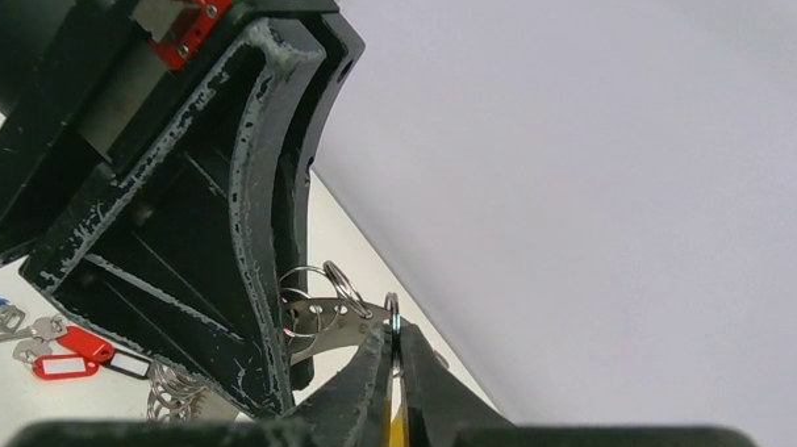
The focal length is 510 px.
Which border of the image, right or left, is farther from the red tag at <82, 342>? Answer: right
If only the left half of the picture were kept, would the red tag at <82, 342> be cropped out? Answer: no
